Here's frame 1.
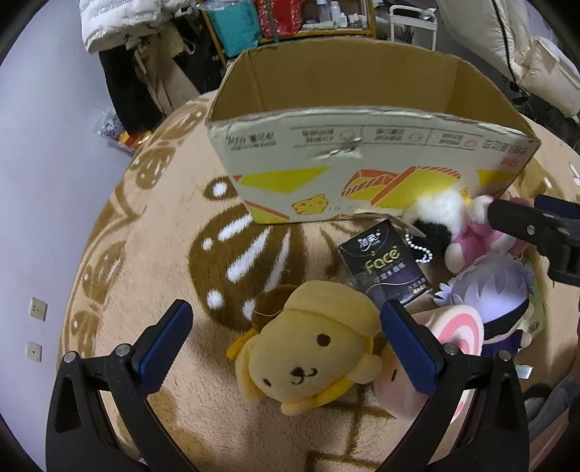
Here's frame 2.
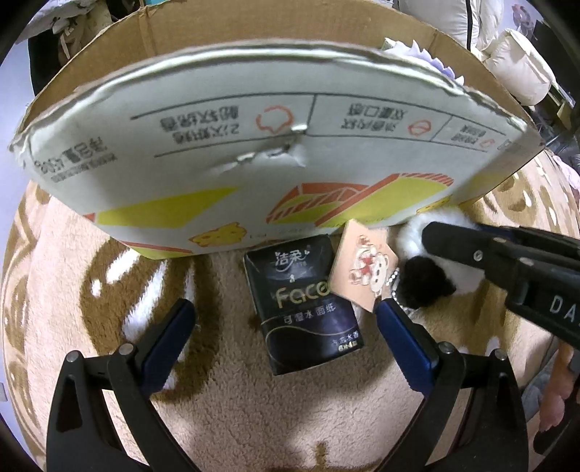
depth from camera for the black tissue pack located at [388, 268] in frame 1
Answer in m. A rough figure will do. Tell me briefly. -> Looks like 0.14 metres.
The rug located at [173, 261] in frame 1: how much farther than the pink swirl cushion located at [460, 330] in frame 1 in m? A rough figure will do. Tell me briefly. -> Roughly 0.11 metres farther from the camera.
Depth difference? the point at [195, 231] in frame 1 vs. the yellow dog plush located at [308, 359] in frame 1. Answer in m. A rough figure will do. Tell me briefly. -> About 0.11 metres further away.
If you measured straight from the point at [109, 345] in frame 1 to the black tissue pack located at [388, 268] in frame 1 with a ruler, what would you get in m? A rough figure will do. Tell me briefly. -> My estimate is 0.29 metres.
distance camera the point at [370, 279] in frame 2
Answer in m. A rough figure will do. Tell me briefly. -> About 0.11 metres.
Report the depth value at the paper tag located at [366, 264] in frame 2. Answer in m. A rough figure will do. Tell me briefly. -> Looks like 0.11 metres.
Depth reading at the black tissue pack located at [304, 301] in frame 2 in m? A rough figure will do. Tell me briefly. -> 0.10 metres, roughly.
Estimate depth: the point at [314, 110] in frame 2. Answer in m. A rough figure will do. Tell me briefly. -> Estimated at 0.04 metres.
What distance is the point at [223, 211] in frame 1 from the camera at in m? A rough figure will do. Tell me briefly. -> About 0.22 metres.
